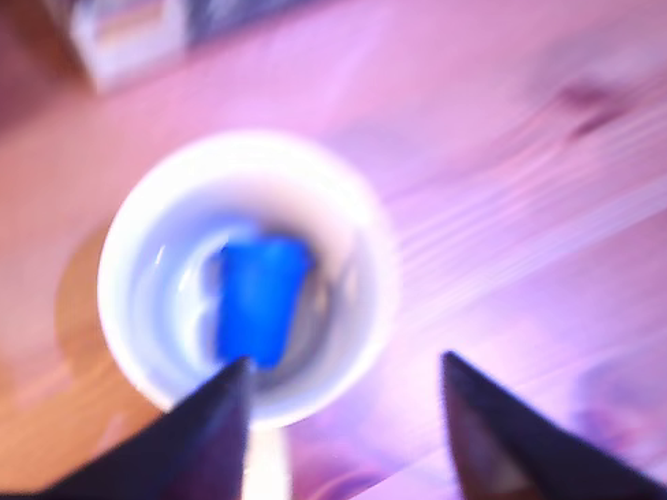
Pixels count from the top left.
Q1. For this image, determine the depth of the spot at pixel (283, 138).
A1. 26.6 centimeters

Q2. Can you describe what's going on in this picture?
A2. A blurry view from above shows a white, cup-like container with a bright blue object inside it, standing on a wooden surface. Two dark gripper fingers reach in from the bottom edge, and part of a pale, boxy object shows at the top left. Purplish light washes over much of the wood.

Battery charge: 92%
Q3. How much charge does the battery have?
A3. 92%

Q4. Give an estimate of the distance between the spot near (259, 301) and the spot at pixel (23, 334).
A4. 9.6 centimeters

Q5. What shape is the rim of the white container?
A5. Round

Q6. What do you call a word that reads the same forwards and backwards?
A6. It's called a palindrome, and "level" is one example.

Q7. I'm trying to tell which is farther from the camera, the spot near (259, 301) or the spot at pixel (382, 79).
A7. the spot at pixel (382, 79)

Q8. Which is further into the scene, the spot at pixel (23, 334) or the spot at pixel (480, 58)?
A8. the spot at pixel (480, 58)

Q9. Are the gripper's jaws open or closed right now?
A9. They're open.

